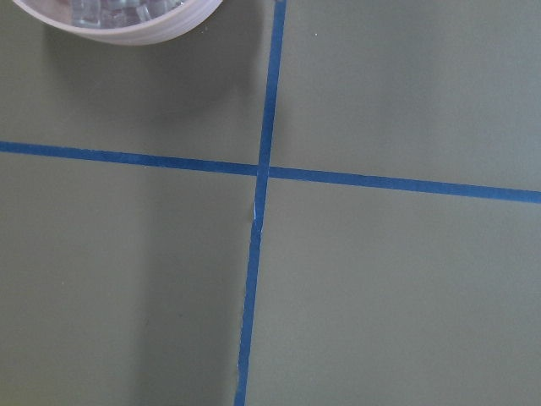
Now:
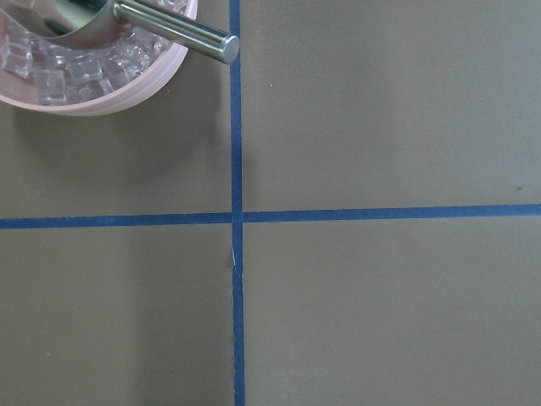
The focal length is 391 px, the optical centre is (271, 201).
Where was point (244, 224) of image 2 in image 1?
[269, 179]
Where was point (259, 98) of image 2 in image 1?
[301, 47]
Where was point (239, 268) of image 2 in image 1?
[259, 223]
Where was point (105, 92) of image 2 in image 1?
[141, 20]
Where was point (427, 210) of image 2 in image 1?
[462, 187]
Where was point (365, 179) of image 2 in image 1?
[402, 147]
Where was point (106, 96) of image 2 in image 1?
[142, 25]
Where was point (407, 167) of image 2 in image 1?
[448, 140]
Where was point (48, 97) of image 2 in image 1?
[82, 20]
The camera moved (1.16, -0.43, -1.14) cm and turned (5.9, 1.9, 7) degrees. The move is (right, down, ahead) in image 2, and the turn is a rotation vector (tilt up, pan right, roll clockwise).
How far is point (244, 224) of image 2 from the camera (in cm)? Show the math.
In image 1: (269, 179)
Lens distortion: small
Without the rotation = (269, 179) rotated by (-5.9, -1.9, -7) degrees = (256, 220)
Shift in x = 256 - 244 = 12 px
Pixels from centre = 256 - 271 = -15 px
Depth = (focal length · move right - pixels from centre · move ahead) / shift = (391 · 1.16 - (-15) · (-1.14)) / 12 = (453.56 - 17.1) / 12 = 436.46 / 12 = 36.4 cm
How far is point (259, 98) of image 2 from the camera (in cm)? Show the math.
In image 1: (301, 47)
Lens distortion: small
Without the rotation = (301, 47) rotated by (-5.9, -1.9, -7) degrees = (271, 90)
Shift in x = 271 - 259 = 12 px
Pixels from centre = 271 - 271 = 0 px
Depth = (focal length · move right - pixels from centre · move ahead) / shift = (391 · 1.16 - 0 · (-1.14)) / 12 = (453.56 - 0) / 12 = 453.56 / 12 = 37.8 cm
